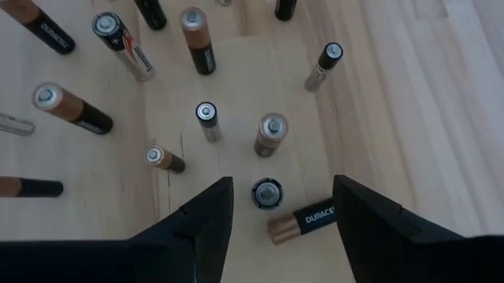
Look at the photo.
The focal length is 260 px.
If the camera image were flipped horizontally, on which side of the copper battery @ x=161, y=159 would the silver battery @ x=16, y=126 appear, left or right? Right.
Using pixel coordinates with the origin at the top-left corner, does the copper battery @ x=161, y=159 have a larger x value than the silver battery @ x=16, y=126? Yes.
